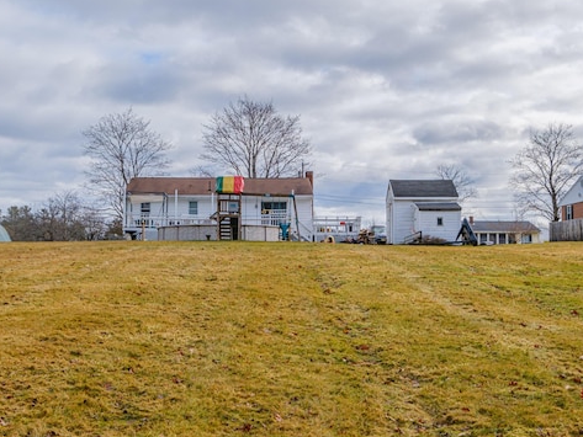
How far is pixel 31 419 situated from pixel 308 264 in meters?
9.11

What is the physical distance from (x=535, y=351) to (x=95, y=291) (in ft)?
22.7

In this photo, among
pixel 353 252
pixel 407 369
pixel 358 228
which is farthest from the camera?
pixel 358 228

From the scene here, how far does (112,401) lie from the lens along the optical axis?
17.3 feet

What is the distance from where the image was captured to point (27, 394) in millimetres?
5353

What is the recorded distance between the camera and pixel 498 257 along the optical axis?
1525 centimetres

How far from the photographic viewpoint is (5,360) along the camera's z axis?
610cm

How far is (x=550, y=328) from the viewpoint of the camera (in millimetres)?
7872

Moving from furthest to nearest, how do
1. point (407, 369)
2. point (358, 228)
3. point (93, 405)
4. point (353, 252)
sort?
point (358, 228)
point (353, 252)
point (407, 369)
point (93, 405)

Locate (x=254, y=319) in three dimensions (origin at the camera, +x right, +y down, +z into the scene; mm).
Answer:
(-538, 1468, 8091)

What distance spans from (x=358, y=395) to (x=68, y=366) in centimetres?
313

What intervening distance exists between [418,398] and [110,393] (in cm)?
305

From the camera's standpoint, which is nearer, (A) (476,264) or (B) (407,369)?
(B) (407,369)

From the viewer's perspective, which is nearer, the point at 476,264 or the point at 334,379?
the point at 334,379

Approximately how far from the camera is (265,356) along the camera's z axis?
6.57 metres

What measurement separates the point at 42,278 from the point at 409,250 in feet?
36.0

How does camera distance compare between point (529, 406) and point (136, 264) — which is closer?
point (529, 406)

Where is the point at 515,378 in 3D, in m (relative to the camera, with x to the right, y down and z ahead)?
(2.38, 1.70, 5.97)

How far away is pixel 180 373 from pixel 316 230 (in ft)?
84.9

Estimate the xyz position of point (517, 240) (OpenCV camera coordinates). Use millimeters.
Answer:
(21477, 2133, 53761)

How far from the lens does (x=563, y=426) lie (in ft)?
16.1

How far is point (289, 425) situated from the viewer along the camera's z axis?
4.93 meters

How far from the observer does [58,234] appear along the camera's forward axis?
43.9m
